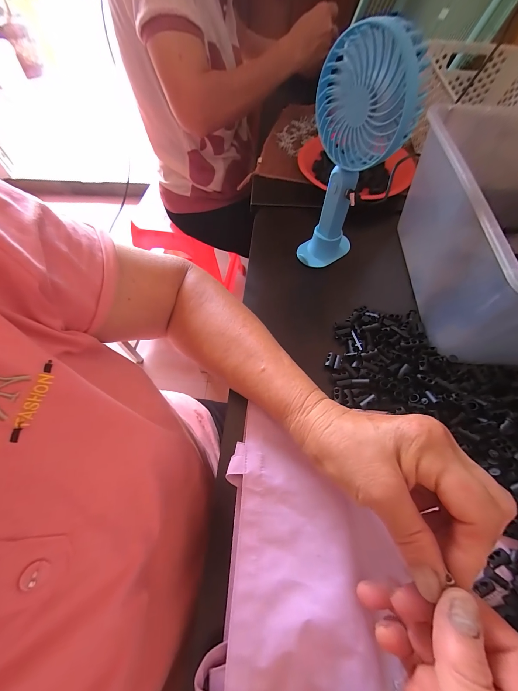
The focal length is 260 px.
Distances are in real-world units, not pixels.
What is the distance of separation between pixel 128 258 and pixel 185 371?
0.931 meters

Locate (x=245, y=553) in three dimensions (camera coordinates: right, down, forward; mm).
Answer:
(-11, 165, 208)

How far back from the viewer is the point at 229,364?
9.68 inches

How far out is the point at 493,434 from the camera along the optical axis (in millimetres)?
241

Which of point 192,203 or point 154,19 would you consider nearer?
point 154,19

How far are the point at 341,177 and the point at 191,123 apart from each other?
45.1cm

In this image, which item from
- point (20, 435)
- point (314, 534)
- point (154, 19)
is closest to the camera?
point (20, 435)

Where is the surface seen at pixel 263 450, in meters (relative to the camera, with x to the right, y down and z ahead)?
(0.004, 0.097, 0.243)

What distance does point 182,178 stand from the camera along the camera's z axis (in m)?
0.695

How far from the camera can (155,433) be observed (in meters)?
0.208

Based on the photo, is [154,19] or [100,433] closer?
[100,433]

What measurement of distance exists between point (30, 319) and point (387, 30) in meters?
0.333

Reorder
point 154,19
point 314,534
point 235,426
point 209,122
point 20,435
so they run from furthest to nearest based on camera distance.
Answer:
point 209,122 → point 154,19 → point 235,426 → point 314,534 → point 20,435

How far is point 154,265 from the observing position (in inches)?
10.17

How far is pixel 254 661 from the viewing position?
17.4cm

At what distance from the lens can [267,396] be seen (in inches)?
8.78

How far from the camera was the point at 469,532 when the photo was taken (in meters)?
0.140

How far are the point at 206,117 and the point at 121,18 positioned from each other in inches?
6.86

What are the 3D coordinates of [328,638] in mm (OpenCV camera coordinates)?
(49, 204, 183)

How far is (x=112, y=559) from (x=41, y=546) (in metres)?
0.048

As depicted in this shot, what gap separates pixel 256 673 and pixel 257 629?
21 millimetres

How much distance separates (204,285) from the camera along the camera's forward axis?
0.926 feet

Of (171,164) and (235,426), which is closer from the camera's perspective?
(235,426)
